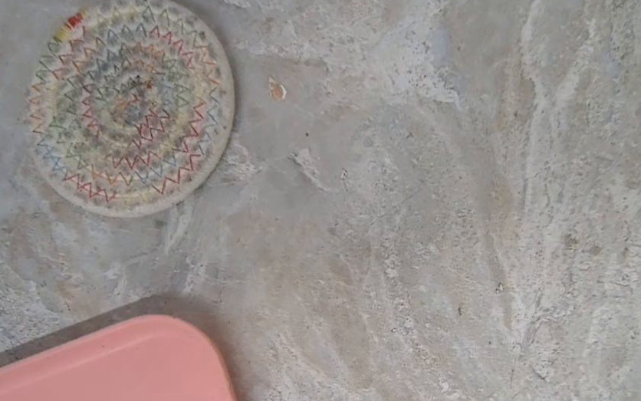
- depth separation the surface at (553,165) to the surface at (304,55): 41 mm
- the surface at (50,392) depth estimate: 273 mm
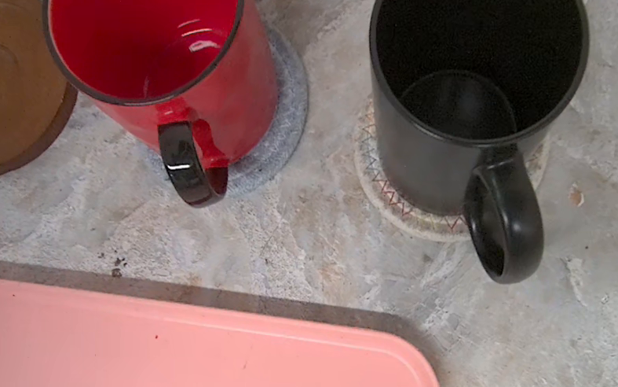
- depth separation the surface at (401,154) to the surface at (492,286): 39 mm
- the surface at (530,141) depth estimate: 202 mm
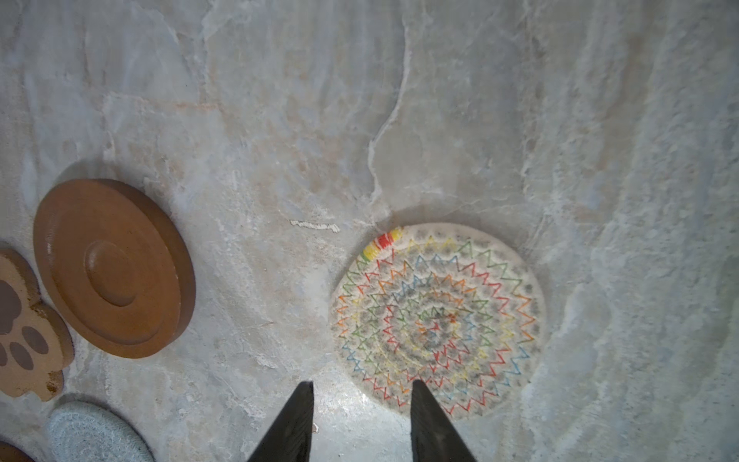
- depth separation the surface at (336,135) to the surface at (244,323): 37 mm
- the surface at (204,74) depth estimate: 131 mm
